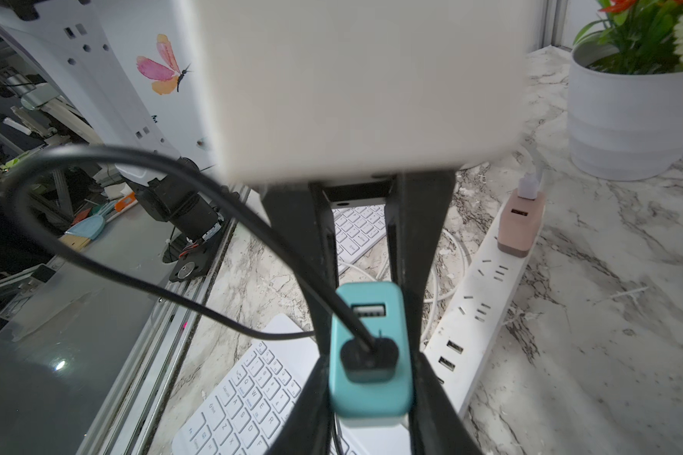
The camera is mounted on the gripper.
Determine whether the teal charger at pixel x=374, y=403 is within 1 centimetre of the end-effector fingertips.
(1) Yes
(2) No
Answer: 2
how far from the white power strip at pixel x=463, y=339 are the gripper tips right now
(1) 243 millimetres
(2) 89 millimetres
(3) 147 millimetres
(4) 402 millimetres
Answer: 3
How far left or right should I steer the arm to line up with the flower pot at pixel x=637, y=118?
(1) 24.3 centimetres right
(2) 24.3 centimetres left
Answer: 1
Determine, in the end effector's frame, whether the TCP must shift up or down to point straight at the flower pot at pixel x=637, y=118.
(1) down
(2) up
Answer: 2
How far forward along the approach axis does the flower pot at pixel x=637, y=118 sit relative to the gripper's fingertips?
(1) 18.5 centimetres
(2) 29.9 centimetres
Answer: 1
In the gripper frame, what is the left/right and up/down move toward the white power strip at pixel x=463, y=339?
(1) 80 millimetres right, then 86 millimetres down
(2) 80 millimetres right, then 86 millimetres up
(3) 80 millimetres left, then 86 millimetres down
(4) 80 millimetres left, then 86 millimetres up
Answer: 1
